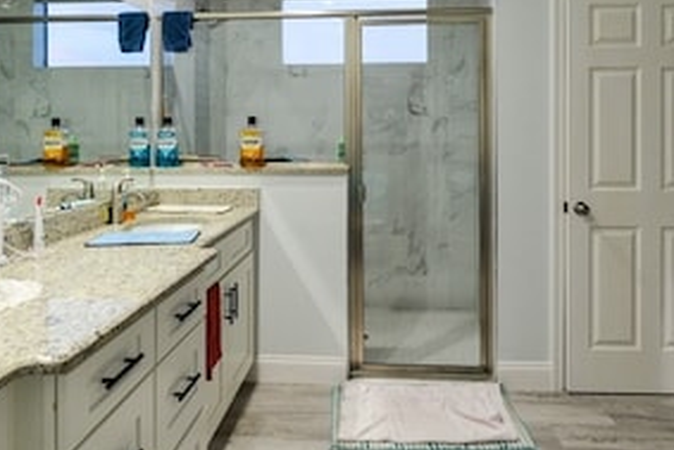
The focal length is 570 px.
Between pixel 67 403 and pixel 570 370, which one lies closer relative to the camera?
pixel 67 403

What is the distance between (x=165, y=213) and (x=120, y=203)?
269 mm

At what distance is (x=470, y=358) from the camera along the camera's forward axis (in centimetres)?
318

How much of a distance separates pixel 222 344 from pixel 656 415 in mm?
1995

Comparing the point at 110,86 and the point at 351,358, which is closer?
the point at 110,86

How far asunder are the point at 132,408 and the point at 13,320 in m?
0.33

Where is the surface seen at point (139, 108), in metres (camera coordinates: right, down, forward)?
(-1.00, -0.61, 2.88)

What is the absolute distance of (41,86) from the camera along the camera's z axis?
219 centimetres

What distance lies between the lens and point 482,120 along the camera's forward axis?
9.85 feet

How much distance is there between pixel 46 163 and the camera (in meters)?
2.27

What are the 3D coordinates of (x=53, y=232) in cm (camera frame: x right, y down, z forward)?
(-108, 1, 223)

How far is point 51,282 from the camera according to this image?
1.63 meters

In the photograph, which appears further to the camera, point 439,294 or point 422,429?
point 439,294

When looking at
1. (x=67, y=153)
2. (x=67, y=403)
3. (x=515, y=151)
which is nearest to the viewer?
(x=67, y=403)

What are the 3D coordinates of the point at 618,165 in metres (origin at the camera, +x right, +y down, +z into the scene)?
(1.40, -0.31, 2.79)

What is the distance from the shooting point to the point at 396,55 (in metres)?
3.05

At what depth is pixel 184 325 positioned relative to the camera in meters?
1.76

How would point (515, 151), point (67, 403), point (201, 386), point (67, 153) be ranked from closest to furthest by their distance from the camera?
1. point (67, 403)
2. point (201, 386)
3. point (67, 153)
4. point (515, 151)

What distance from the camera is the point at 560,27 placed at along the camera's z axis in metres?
2.71

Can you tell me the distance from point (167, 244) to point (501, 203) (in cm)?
165

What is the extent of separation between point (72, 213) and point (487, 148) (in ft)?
6.59

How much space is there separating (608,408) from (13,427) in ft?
8.47

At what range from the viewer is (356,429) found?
2605 millimetres
